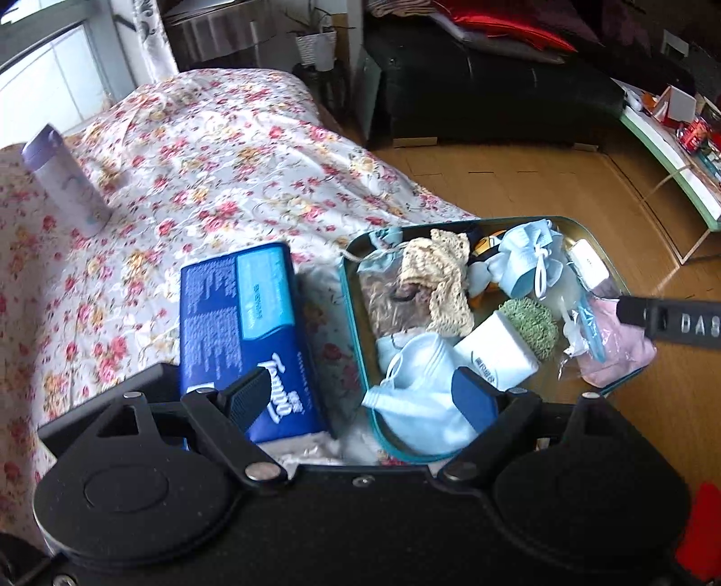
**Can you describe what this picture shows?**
A black gripper is in front of a flower-patterned bed holding a blue pack, a tray of small items including light blue face masks, and a purple-topped bottle, with a wooden floor and a dark sofa behind.

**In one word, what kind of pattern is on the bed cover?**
Floral

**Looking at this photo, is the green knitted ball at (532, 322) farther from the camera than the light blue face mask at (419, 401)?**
Yes

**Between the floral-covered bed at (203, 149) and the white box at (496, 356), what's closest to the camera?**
The white box

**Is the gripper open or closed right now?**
The gripper is open.

